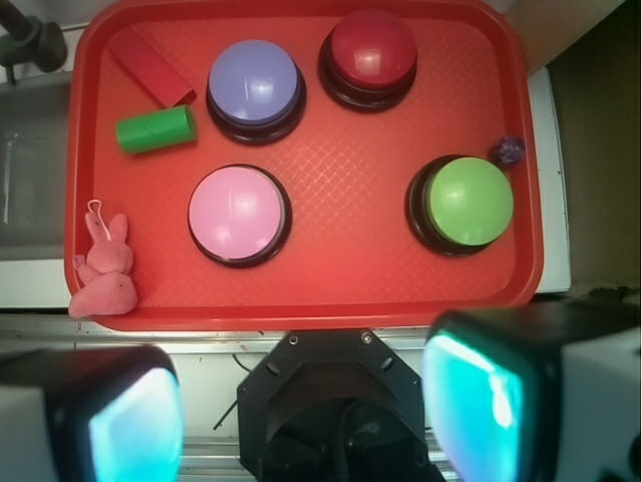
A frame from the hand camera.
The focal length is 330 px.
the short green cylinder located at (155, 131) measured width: 29mm
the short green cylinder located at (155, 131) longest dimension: 63mm
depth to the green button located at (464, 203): 249mm
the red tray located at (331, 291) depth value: 280mm
